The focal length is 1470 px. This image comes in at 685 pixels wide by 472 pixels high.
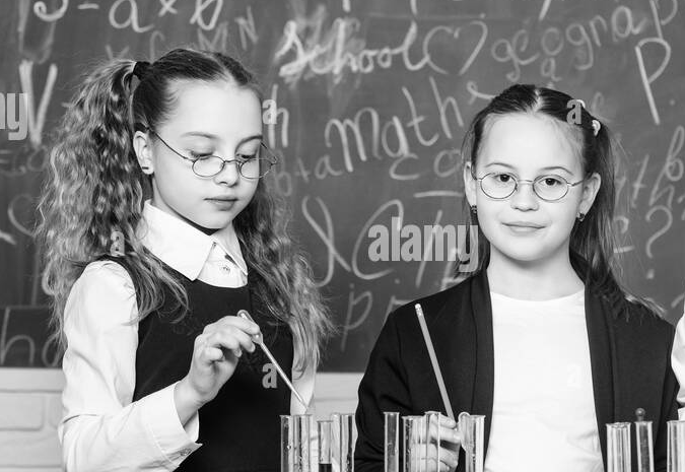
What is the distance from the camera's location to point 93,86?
2749mm

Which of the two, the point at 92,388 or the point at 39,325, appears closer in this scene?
the point at 92,388

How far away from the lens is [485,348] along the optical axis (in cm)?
248

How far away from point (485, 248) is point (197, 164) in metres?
0.53

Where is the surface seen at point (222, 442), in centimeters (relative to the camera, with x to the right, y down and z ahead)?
(-21, 35, 253)

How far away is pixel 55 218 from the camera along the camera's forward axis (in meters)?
2.78

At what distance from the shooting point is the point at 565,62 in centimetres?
351

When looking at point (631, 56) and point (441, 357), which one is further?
point (631, 56)

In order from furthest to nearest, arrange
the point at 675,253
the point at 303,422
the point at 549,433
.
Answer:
the point at 675,253
the point at 549,433
the point at 303,422

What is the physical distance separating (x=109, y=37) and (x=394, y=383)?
4.77ft

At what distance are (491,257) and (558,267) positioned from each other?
12 cm

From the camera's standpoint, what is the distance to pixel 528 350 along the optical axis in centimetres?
250

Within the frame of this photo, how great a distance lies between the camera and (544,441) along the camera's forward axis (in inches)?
94.8

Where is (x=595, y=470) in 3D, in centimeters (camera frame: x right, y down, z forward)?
(42, 39, 240)

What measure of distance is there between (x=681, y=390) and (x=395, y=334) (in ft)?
1.63

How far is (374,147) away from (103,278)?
115 cm

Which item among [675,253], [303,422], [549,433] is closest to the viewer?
[303,422]

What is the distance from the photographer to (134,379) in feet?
8.21

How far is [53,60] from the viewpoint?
3589mm

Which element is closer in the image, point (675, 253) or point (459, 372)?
point (459, 372)

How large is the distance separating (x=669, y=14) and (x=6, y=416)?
1.85 m

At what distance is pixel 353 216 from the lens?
352cm

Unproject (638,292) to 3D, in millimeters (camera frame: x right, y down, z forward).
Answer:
(710, 136, 3493)
